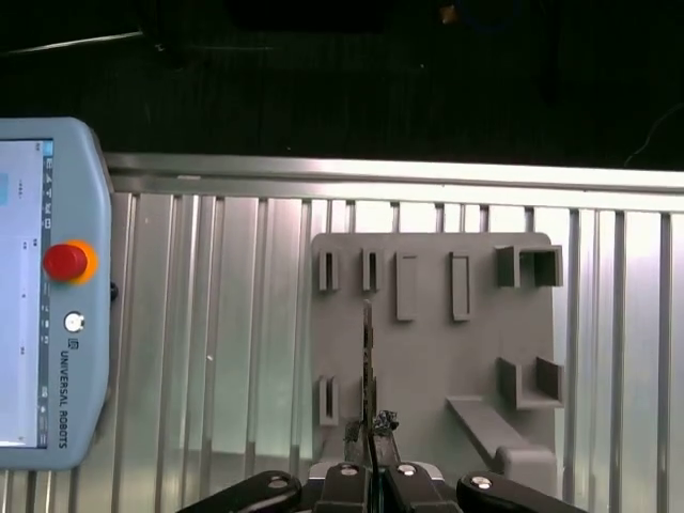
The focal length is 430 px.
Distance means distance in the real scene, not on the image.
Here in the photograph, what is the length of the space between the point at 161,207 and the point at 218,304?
0.102 m

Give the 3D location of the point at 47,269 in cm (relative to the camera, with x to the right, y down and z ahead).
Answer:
(-22.9, 0.6, 32.7)

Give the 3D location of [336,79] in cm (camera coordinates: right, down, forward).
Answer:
(-1.2, -50.2, 116.1)

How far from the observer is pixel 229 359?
0.377 m

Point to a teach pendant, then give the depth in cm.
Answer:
(49, 289), 34.9 cm

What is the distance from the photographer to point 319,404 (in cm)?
36.9

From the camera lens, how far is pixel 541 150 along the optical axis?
113.6 centimetres

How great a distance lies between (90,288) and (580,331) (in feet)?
1.372

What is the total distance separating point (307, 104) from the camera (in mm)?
1158

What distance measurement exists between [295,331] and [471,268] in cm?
16.1

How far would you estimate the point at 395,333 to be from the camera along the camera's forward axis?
14.44 inches

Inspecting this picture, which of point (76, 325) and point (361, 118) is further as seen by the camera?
point (361, 118)

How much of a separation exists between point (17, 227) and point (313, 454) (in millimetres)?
318

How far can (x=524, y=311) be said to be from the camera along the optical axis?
363 millimetres

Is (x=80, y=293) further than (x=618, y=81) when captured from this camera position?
No

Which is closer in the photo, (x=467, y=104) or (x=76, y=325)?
(x=76, y=325)

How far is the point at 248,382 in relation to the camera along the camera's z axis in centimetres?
37.6

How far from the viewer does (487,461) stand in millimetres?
252
